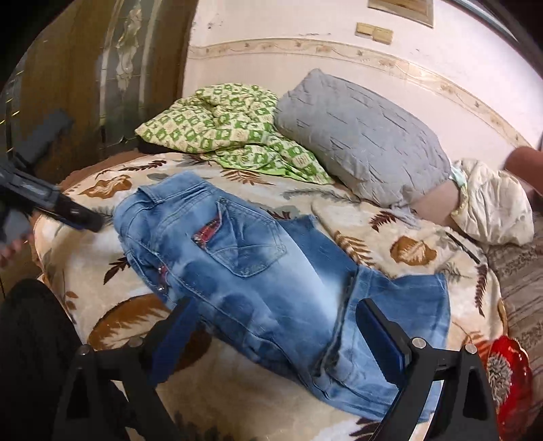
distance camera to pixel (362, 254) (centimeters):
34.8
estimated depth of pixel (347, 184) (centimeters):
54.9
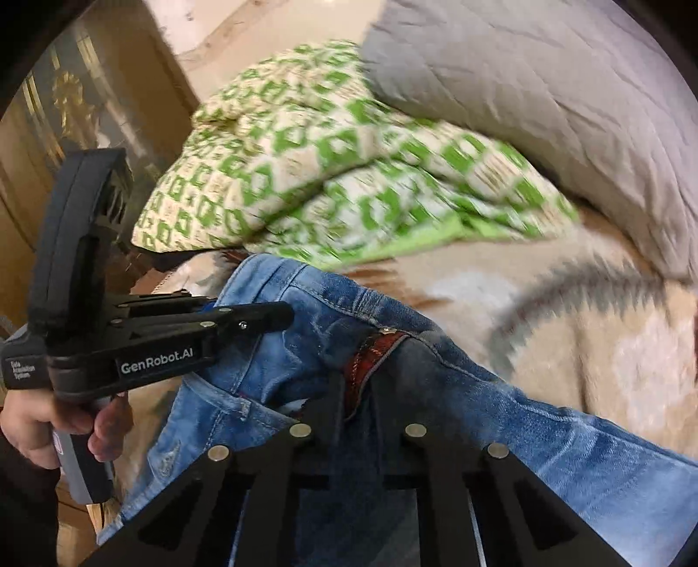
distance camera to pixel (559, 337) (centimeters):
17.5
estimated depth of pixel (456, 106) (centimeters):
19.7
